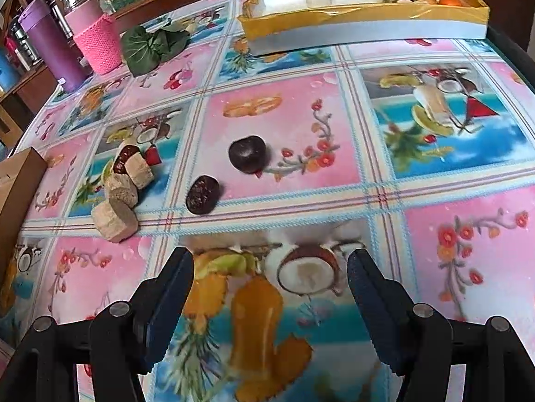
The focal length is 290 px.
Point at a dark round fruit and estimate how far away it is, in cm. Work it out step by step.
Pixel: (249, 155)
Edges: (230, 161), (266, 149)
Span in the image = √((266 − 230)² + (161 − 149)²) = 38 px
True span ≈ 2.6 cm
Distance from the camera = focal length × true span ÷ span in the image = 290 × 2.6 ÷ 38 = 19.8 cm
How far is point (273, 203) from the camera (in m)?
0.18
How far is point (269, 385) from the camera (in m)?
0.11
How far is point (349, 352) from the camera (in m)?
0.12
